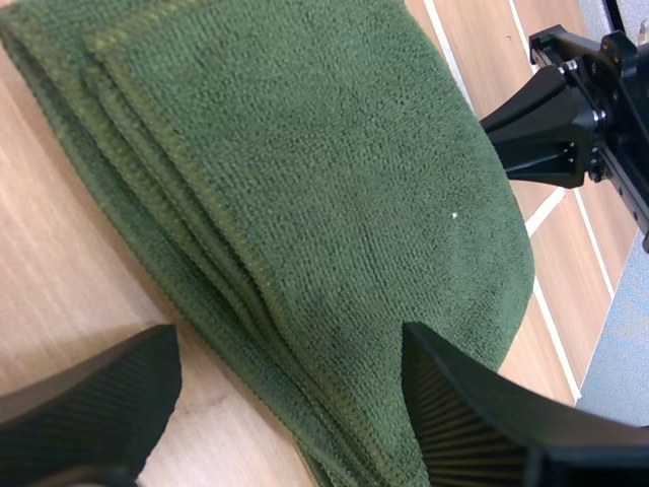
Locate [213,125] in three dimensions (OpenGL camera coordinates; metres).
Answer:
(-0.035, 0.035, -0.117)

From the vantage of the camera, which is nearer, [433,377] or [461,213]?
[433,377]

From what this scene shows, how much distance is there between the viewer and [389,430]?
14.1 cm

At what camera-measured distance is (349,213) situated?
0.14 metres

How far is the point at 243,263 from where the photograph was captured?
0.12 meters

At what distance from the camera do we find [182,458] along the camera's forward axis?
11.9cm

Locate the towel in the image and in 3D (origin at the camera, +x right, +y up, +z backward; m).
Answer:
[305,183], at (-0.009, 0.020, -0.134)

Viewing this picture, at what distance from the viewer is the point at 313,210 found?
13.5cm

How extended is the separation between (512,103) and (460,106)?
0.197ft

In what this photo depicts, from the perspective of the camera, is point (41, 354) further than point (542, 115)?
No

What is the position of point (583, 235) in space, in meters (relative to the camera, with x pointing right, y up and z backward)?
(0.254, 0.005, -0.393)

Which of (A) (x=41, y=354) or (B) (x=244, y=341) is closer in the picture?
(A) (x=41, y=354)

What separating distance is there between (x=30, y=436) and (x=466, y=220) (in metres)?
0.17

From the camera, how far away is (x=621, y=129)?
0.618 feet

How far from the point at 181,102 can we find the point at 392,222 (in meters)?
0.09

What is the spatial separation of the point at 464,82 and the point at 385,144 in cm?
16.0

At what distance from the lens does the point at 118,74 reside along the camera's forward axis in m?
0.10

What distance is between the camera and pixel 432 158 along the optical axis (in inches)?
6.79
